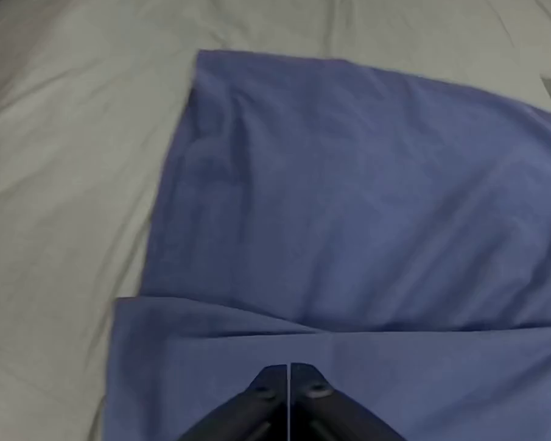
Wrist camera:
Please identify which of the spot at pixel (335, 436) and the spot at pixel (111, 223) is nearest the camera. The spot at pixel (335, 436)
At what distance from the camera does the spot at pixel (449, 307) appear? 207 mm
Has the spot at pixel (154, 53) got more than 660 mm of space between it and the camera? True or false? False
The spot at pixel (407, 126) and the spot at pixel (125, 288): distance? 250 mm
please estimate depth for the spot at pixel (407, 126) 276 mm
At what distance from the camera does the spot at pixel (361, 252) appear? 218 mm
